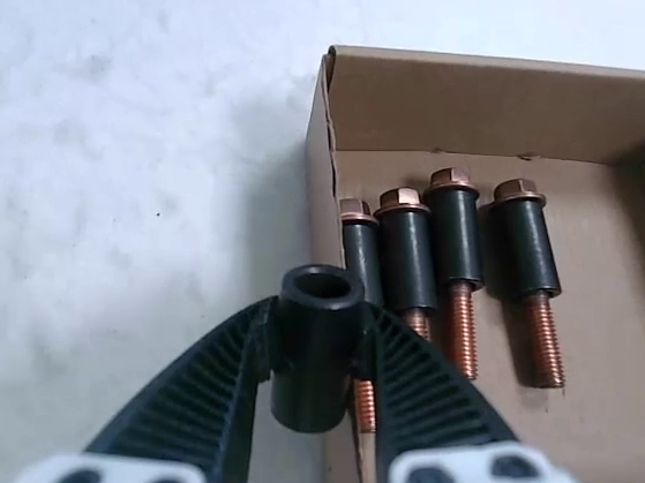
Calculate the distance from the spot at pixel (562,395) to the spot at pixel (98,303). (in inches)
6.4 inches or so.
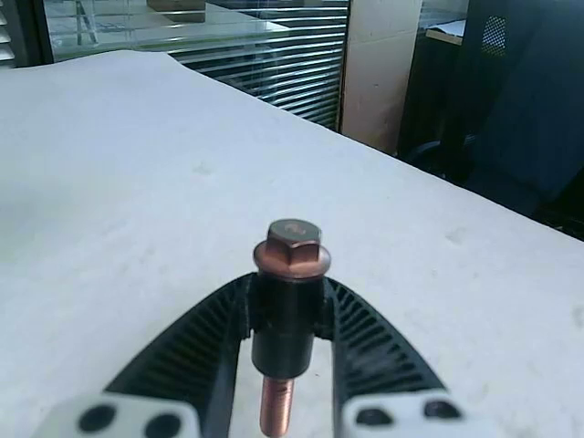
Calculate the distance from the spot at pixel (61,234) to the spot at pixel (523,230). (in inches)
16.7 inches or so.
